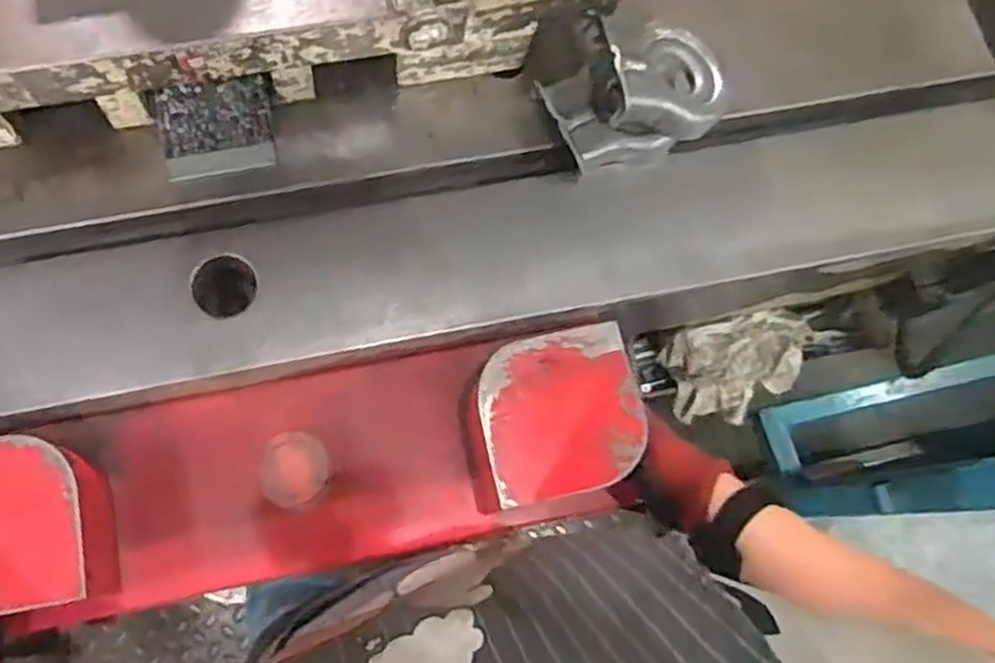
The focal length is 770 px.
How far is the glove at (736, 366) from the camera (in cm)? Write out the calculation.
Edge pixels: (659, 359), (804, 359)
Actual size ≈ 15.8 cm
Size in the image = 804 - 659 = 145 px
Depth = focal length * actual size / size in the image = 770 * 15.8 / 145 = 83.9 cm
